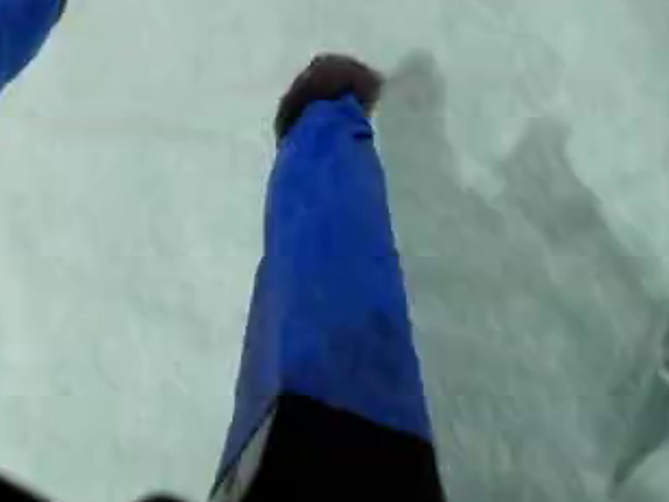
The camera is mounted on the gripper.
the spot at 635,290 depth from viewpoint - 28.5 cm
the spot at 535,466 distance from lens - 28.6 cm
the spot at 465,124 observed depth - 31.7 cm
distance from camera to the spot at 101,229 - 37.2 cm
